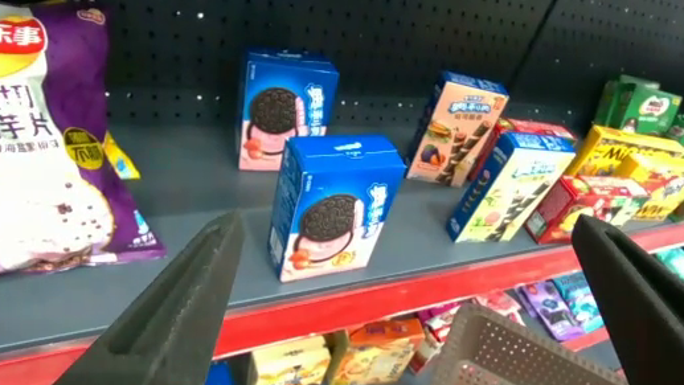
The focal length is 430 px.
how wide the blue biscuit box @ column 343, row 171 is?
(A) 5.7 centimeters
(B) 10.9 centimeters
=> B
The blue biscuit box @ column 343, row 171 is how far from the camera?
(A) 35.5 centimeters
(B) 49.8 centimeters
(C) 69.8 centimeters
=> A
